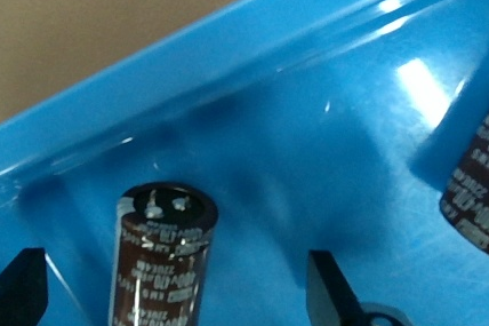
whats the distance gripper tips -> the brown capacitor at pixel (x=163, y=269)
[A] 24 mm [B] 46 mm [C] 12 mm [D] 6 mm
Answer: B
